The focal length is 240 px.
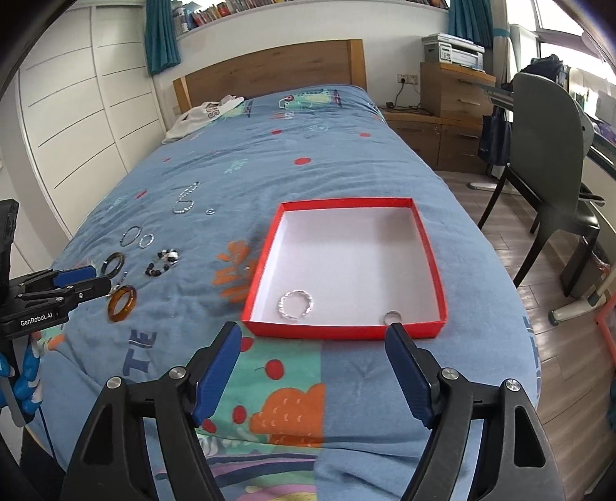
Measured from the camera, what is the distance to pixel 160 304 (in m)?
0.30

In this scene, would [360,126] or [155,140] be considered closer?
[360,126]

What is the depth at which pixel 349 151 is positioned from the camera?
60.3 centimetres

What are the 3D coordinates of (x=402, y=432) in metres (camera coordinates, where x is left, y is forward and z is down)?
(-0.078, 0.159, 0.149)

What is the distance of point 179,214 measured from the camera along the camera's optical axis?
0.47 m

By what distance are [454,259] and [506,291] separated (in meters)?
0.09

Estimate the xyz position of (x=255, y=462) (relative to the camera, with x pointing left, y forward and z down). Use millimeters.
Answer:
(54, 159, 187)

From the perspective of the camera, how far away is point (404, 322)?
238 millimetres

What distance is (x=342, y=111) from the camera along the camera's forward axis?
3.465ft

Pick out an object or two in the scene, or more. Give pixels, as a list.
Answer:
- printer (454, 49)

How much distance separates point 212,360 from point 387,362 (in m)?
0.18

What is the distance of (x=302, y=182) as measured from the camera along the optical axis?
482 mm

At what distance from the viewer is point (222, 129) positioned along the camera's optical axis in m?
1.09

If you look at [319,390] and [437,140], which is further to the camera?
[437,140]

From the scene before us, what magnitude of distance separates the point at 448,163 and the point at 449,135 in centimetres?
22.3

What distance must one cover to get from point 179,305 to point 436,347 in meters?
0.33

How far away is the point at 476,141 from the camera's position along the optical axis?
1288 mm

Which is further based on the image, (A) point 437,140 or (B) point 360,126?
(A) point 437,140
